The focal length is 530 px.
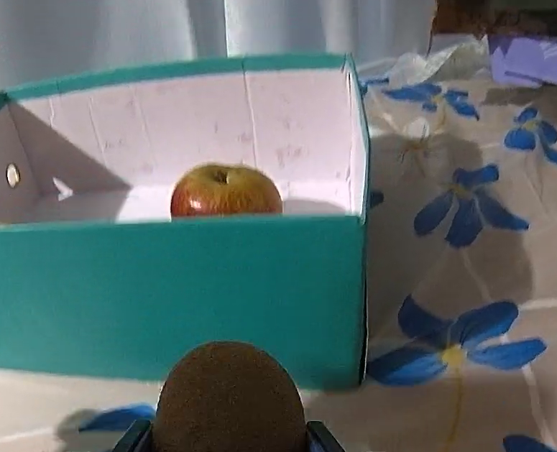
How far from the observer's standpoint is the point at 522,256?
13.54 inches

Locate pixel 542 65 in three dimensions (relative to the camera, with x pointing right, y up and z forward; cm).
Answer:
(23.1, 14.7, 41.6)

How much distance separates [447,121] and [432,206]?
0.531ft

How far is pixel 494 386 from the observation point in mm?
261

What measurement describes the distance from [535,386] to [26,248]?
268mm

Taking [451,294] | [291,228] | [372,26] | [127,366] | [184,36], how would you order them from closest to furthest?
[291,228], [127,366], [451,294], [184,36], [372,26]

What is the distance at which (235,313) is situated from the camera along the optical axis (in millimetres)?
242

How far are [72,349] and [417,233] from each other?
239 millimetres

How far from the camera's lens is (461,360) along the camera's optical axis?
276 mm

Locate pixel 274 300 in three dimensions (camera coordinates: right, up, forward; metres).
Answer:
(-0.001, -0.032, 0.234)

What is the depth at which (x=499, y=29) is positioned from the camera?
430mm

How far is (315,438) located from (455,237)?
0.906 ft

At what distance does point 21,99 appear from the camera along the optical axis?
40.6 cm

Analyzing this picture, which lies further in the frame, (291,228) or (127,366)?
(127,366)

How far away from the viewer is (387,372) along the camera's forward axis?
0.28 m

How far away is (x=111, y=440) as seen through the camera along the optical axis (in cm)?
25.1

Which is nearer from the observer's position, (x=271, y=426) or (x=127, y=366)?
(x=271, y=426)

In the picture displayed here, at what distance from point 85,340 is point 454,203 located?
0.28m

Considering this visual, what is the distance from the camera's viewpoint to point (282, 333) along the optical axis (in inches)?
9.69

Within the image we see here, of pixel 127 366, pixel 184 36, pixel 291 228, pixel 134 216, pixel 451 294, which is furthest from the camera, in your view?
pixel 184 36

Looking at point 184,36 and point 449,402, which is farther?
point 184,36

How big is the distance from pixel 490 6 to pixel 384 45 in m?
0.23

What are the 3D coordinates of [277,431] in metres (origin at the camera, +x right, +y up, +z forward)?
(0.000, -0.044, 0.110)
